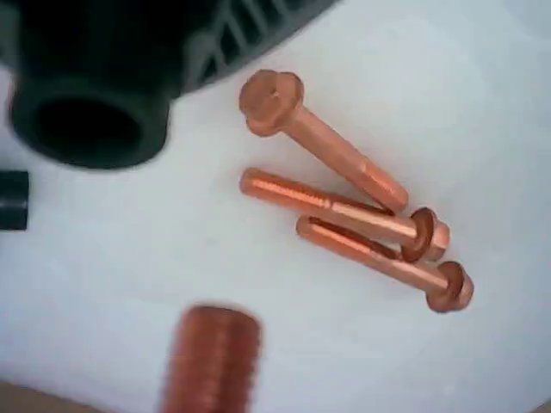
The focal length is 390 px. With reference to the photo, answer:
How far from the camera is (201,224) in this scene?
12.7 centimetres

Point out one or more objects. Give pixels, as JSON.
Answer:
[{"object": "black sleeve", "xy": [86, 114]}, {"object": "held bolt", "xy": [211, 362]}]

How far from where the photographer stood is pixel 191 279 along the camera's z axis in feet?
0.423
